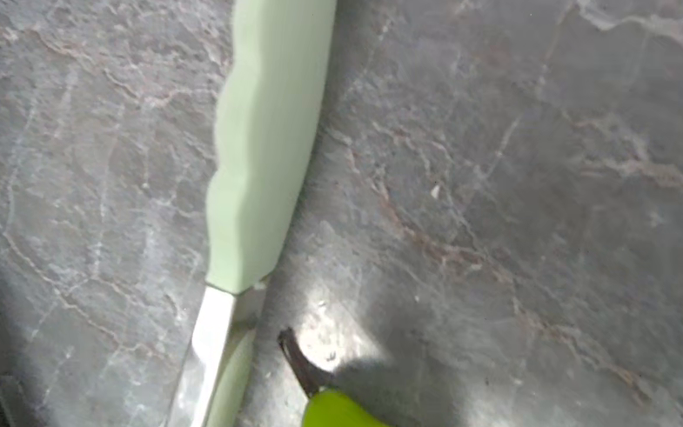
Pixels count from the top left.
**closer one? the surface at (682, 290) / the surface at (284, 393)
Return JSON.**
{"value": "surface at (682, 290)"}

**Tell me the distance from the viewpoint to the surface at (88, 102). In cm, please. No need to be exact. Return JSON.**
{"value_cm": 15}

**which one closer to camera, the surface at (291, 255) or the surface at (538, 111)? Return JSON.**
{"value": "surface at (538, 111)"}

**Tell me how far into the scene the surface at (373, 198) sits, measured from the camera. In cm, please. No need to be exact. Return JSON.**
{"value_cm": 12}

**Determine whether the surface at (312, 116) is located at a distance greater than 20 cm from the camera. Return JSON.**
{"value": false}

